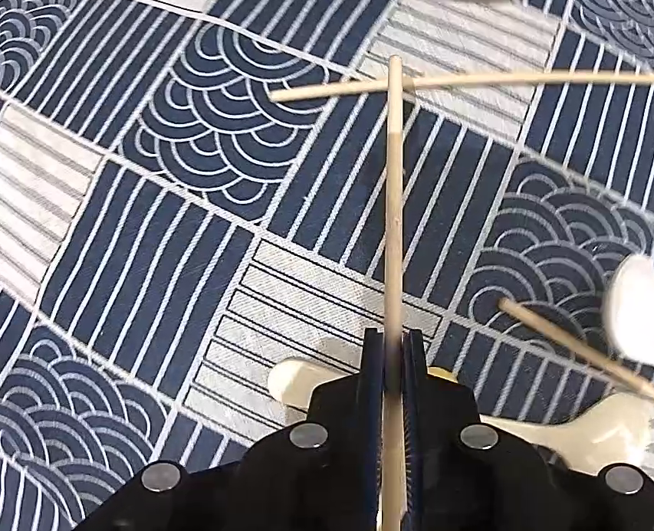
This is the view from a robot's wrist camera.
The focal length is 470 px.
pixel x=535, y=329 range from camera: 7 inches
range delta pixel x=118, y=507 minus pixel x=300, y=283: -4 inches
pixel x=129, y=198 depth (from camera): 7 inches
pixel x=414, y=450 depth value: 3 inches
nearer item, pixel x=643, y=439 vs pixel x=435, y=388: Pixel x=435, y=388
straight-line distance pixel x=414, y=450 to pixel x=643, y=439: 6 inches
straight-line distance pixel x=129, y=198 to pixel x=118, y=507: 5 inches
